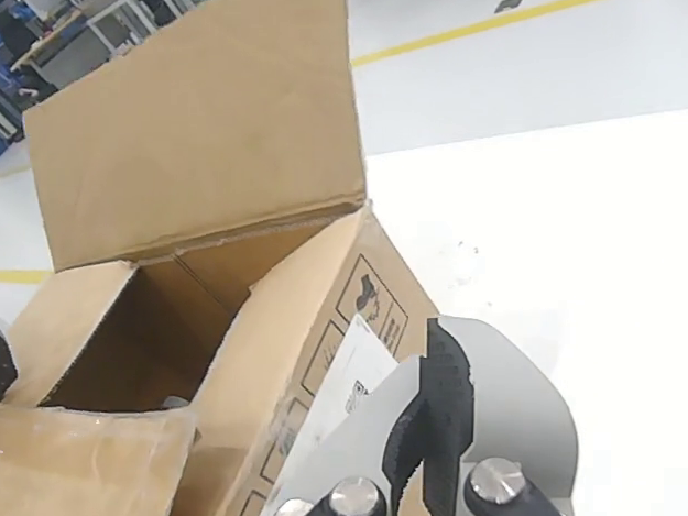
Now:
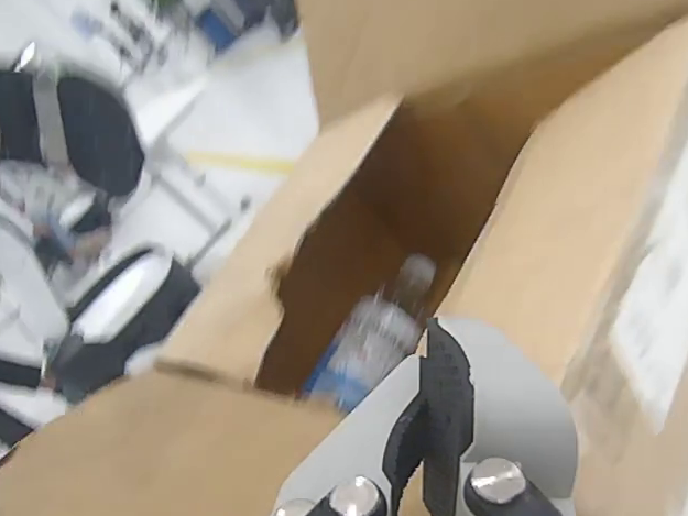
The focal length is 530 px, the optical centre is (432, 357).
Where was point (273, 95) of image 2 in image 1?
hidden
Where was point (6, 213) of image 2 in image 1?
out of view
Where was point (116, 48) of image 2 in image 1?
out of view
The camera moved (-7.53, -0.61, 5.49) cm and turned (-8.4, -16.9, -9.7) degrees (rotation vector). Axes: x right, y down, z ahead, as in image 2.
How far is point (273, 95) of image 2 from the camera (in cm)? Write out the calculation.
In image 1: hidden, so can't triangulate
Depth by eye ≈ 379.6 cm
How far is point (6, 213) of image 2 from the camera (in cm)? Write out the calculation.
In image 1: out of view, so can't triangulate
Depth by eye ≈ 181.0 cm
